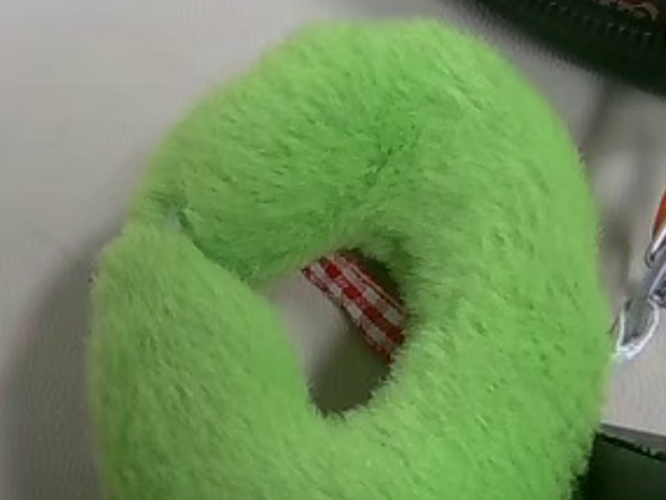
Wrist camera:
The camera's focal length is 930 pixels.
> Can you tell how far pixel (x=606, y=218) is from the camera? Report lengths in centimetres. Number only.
12.5
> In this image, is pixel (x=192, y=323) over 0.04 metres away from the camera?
yes
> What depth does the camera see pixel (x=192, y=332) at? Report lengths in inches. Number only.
3.5
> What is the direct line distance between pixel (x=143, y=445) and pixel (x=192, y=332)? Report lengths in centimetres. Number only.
1.2
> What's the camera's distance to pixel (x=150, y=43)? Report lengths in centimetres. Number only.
14.8
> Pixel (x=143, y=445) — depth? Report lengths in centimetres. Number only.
8.5
